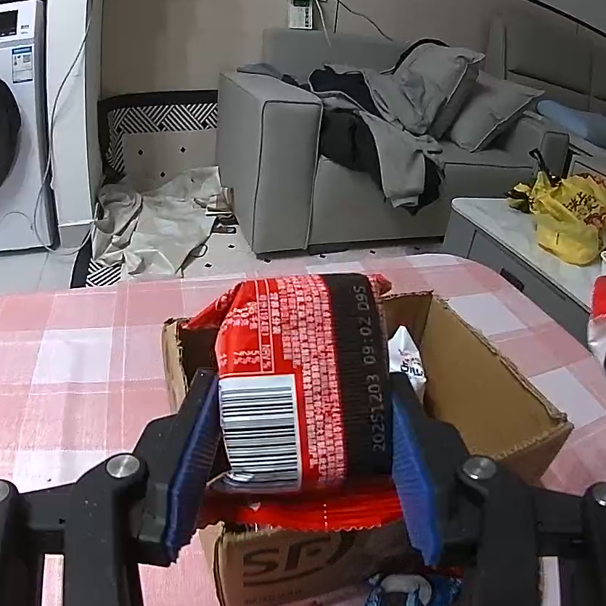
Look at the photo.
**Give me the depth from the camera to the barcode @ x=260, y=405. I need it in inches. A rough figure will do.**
4 in

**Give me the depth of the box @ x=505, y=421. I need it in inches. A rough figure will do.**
13 in

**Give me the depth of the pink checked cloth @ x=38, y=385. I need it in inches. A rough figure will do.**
16 in

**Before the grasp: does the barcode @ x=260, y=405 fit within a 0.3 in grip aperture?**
No

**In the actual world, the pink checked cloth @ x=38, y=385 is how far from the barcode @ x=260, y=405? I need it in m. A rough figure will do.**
0.43 m

